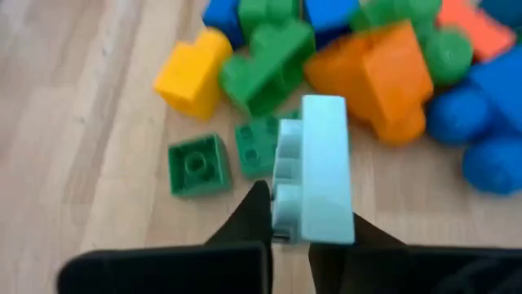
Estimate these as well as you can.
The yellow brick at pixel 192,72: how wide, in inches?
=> 1.5 in
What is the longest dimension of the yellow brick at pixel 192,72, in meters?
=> 0.060 m
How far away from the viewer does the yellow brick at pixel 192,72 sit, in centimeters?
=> 17.1 cm
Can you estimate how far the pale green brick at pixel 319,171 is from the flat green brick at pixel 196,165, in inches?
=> 4.4 in
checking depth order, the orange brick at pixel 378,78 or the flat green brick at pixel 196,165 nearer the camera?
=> The orange brick
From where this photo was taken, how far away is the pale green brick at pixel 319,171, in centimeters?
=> 6.4 cm
